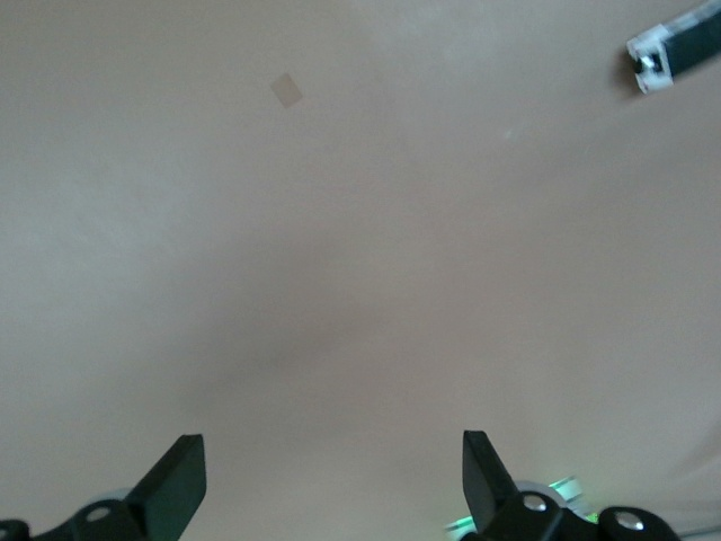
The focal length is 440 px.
Depth comparison of the surface at x=352, y=178 and the surface at x=541, y=369: the farther is the surface at x=541, y=369.
From where the picture was taken, the surface at x=310, y=63 is about 45.4 cm away.
The image puts the surface at x=601, y=194 at a depth of 50.3 cm.
The image puts the surface at x=335, y=377 at a depth of 57.2 cm.
Between the surface at x=310, y=63 and the surface at x=601, y=194, the distance is 35.8 cm.
